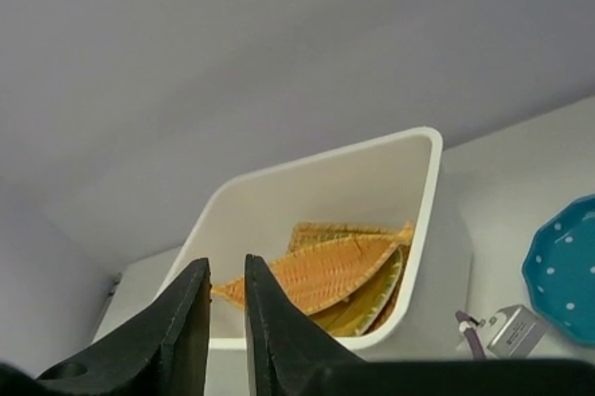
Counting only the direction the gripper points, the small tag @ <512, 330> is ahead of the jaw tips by 0.081m.
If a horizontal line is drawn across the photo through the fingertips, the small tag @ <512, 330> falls below it.
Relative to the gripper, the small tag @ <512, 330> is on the right.
